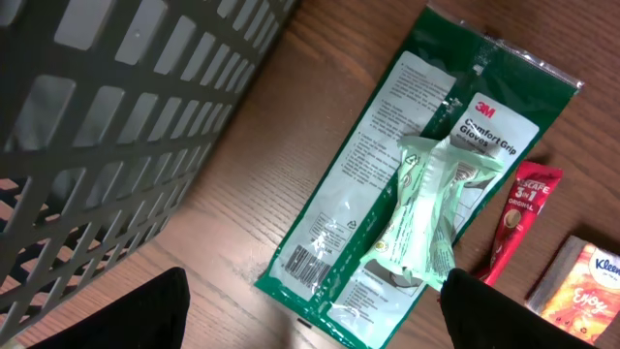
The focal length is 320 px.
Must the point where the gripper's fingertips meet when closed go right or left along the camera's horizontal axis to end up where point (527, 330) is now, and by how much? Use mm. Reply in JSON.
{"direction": "right", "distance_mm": 43}

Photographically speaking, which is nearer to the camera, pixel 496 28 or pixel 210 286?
pixel 496 28

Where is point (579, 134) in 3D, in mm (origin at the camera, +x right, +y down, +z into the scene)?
(228, -35, 265)

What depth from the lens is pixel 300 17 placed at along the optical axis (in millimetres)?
286

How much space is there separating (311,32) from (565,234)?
289 mm

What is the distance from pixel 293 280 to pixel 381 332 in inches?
3.73

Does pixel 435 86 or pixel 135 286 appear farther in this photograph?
pixel 135 286

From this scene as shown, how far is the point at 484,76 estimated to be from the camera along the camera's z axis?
25.9cm

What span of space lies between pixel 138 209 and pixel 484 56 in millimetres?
289

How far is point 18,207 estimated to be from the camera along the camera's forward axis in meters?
0.10

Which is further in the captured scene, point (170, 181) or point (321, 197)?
point (321, 197)

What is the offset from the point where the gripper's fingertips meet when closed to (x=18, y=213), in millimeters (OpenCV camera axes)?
(-99, -20, 11)

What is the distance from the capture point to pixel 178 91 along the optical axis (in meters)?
0.16

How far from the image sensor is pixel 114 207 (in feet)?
0.56

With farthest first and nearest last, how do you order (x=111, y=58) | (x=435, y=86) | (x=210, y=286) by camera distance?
1. (x=210, y=286)
2. (x=435, y=86)
3. (x=111, y=58)

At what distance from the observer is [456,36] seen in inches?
10.35

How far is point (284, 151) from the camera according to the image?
30.2 cm

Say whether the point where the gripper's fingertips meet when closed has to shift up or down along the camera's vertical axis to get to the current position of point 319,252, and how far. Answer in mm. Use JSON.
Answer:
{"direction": "down", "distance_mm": 38}

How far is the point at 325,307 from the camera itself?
0.30m

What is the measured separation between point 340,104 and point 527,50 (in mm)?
164

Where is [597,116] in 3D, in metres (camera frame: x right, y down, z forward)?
(0.240, -0.049, 0.262)

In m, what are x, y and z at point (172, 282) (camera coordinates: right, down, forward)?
(-0.040, 0.031, 0.091)

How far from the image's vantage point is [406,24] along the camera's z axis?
0.28 metres

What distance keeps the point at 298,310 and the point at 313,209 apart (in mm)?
101

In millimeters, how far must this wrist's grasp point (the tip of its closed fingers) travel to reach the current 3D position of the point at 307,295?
220

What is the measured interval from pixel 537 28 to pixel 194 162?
12.00 inches

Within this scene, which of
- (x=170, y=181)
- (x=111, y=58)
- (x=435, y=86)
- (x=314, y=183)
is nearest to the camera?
(x=111, y=58)
